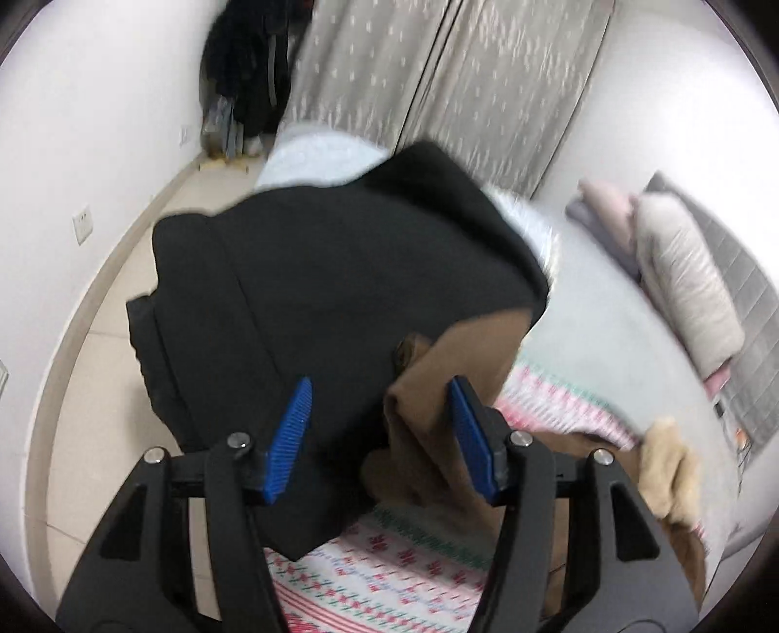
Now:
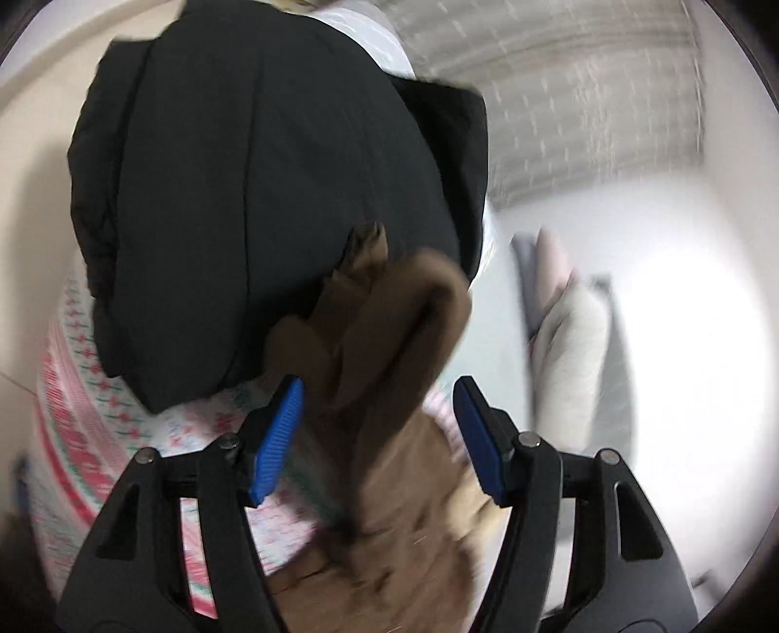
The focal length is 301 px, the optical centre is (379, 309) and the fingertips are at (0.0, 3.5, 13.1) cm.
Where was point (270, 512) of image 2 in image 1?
[426, 586]
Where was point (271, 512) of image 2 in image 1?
[427, 586]
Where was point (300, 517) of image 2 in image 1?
[459, 582]
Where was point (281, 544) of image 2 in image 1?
[447, 611]
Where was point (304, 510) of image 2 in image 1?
[461, 574]
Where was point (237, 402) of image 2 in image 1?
[383, 524]
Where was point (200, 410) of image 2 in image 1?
[352, 541]
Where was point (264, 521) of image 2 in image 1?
[424, 597]
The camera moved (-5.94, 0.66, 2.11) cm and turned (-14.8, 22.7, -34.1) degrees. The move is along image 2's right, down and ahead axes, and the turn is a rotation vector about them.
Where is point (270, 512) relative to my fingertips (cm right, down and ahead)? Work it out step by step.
Same point in image 1: (426, 586)
Lens distortion: too large to triangulate
Depth ≈ 17.0 cm
Right of the camera ≈ -7.8 cm
Down from the camera ≈ 14.7 cm
Offset = (right, down, depth) - fingertips = (-7.8, 14.7, 17.0) - (0.0, 3.5, 13.1) = (-7.8, 11.2, 3.9) cm
If I closed now, would that point be between the fingertips? no
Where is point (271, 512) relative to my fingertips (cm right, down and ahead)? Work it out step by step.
Same point in image 1: (427, 586)
Lens distortion: too large to triangulate
Depth ≈ 17.1 cm
Right of the camera ≈ -7.8 cm
Down from the camera ≈ 14.8 cm
Offset = (right, down, depth) - fingertips = (-7.8, 14.8, 17.1) - (0.0, 3.5, 13.1) = (-7.8, 11.3, 4.0) cm
If I closed now, would that point be between the fingertips? no
